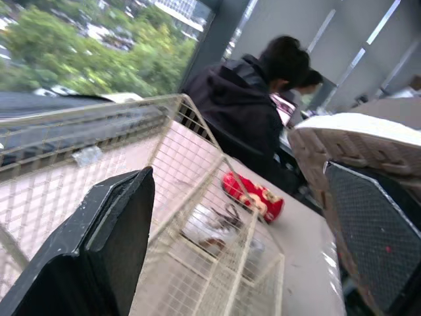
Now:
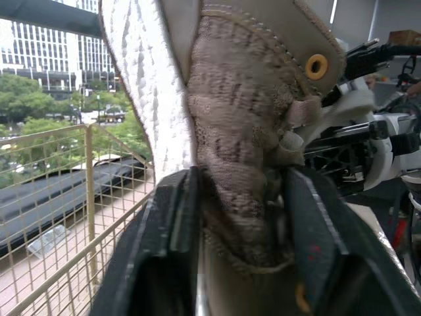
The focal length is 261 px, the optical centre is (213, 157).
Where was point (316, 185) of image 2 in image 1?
on the gripper
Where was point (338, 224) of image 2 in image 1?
on the gripper
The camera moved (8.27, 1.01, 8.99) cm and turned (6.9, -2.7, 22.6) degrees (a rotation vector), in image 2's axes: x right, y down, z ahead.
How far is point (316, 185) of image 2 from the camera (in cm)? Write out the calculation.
Match in image 1: it moves with the camera, so can't triangulate
Estimated depth ~ 7.4 cm
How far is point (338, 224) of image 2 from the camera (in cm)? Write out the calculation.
Match in image 1: it moves with the camera, so can't triangulate
Estimated depth ~ 6.2 cm
